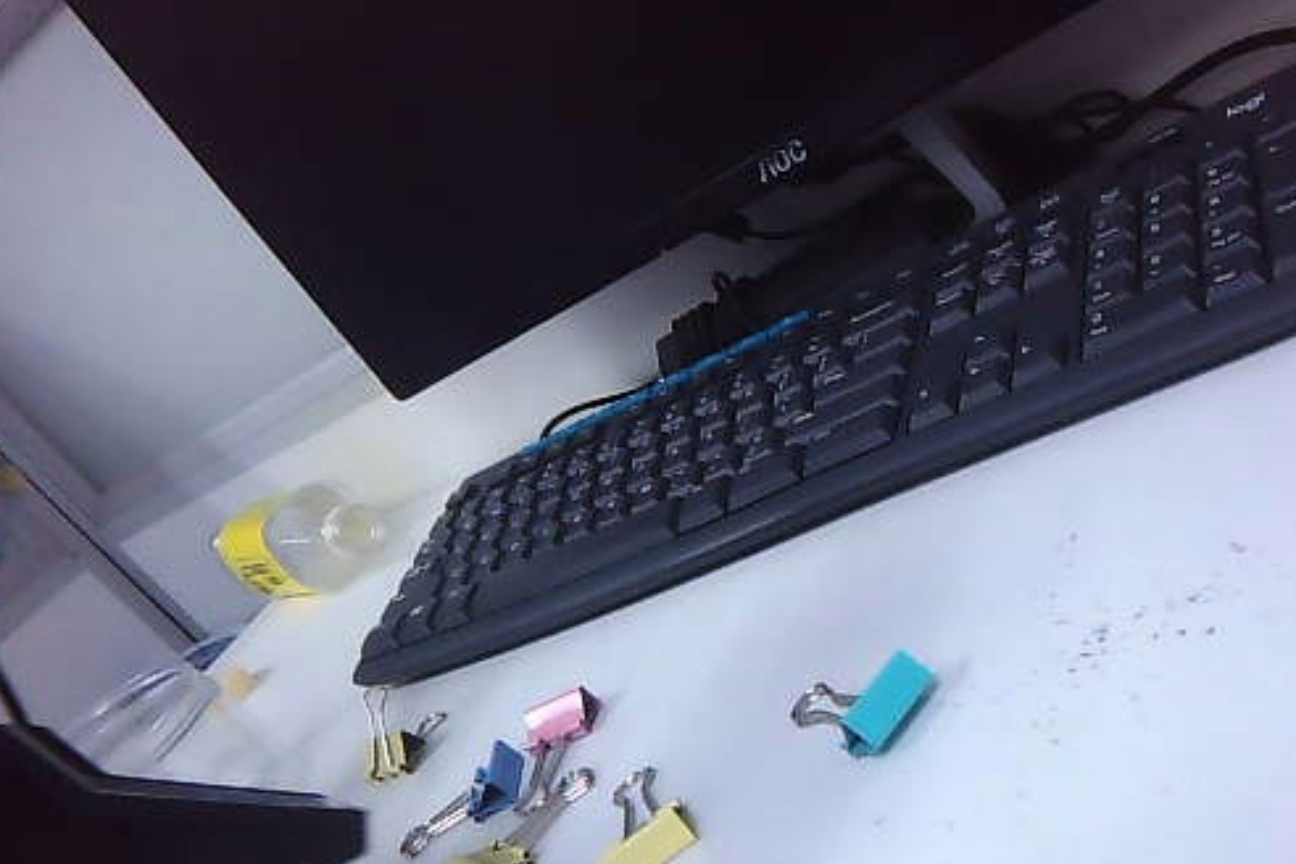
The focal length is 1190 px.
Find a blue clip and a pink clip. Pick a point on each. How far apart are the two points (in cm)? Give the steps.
Blue clip: pixel (499, 778), depth ~ 39.8 cm
Pink clip: pixel (570, 712), depth ~ 40.4 cm
Offset across the image ~ 3.1 cm
Depth offset = 40.4 - 39.8 = 0.6 cm
Straight-line distance = sqrt(offset across the image**2 + depth offset**2) = sqrt(3.1**2 + 0.6**2) = 3.2 cm
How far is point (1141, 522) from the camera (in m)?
0.315
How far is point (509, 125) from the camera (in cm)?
51.4
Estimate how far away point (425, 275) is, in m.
0.581
